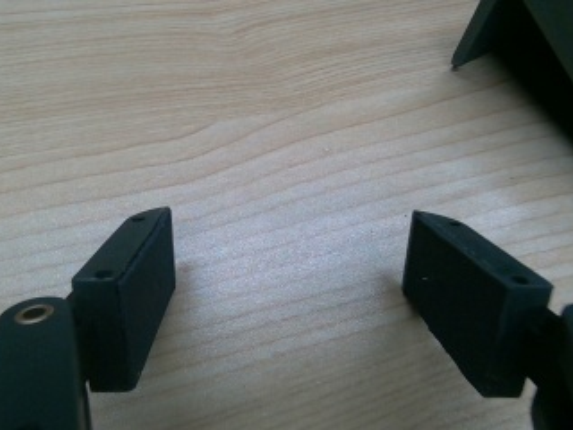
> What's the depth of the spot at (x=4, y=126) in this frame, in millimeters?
About 129 mm.
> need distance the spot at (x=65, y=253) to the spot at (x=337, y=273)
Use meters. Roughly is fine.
About 0.08 m.
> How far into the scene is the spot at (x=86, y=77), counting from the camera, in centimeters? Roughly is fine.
About 14 cm.
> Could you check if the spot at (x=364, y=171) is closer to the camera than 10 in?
Yes.
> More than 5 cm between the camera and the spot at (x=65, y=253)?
Yes.
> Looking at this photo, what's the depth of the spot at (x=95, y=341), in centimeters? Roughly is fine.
About 6 cm.
